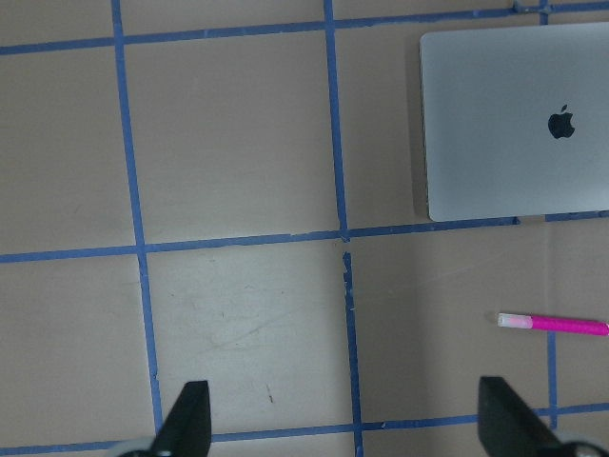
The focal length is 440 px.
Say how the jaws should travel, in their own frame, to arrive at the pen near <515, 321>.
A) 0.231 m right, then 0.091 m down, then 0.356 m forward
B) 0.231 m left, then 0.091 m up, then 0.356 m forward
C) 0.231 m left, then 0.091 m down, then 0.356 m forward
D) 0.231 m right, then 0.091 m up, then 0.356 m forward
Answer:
A
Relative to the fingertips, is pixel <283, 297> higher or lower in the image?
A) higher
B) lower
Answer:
A
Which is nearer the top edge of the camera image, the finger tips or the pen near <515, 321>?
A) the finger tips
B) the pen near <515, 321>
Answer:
B
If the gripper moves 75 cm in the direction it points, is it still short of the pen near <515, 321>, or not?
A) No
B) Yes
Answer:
A
